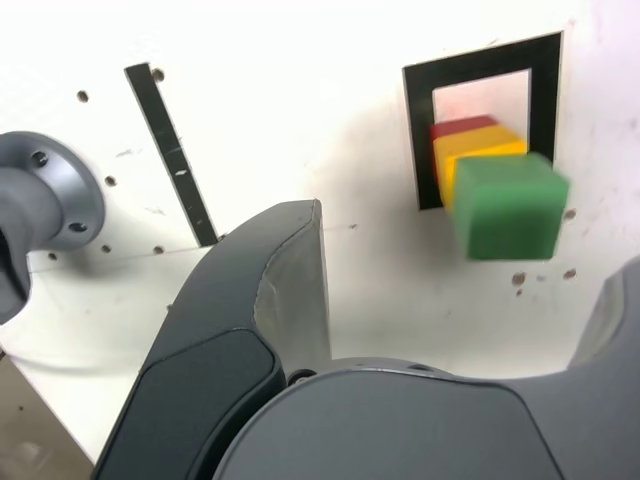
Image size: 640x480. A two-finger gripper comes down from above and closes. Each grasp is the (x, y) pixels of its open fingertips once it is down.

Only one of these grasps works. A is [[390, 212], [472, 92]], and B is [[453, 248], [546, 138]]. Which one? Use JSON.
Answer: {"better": "B", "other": "slips"}

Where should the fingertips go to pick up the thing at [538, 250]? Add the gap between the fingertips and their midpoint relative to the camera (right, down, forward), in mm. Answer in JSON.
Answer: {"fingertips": [[412, 168], [581, 213]], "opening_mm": 86, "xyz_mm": [87, -24, 187]}

